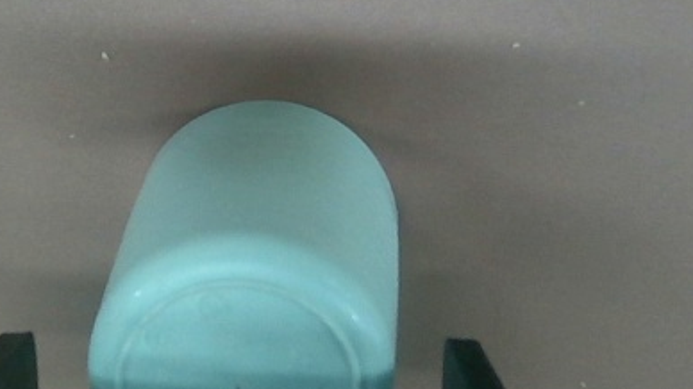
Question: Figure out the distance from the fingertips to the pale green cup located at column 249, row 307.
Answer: 5.4 centimeters

